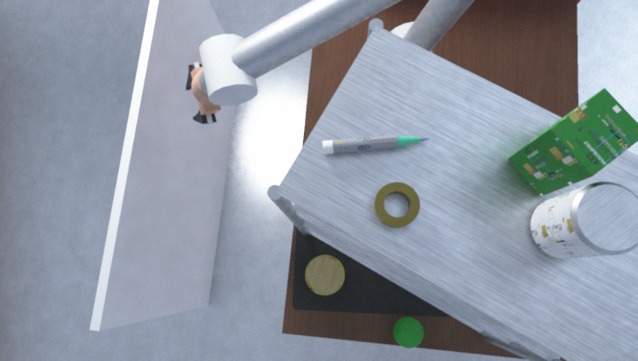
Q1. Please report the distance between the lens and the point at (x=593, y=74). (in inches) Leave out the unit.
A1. 71.5

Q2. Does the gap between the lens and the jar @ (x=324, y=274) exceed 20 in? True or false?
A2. true

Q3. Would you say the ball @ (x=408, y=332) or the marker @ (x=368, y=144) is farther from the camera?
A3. ball

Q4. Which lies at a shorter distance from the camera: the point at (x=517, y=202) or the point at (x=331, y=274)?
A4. point at (x=517, y=202)

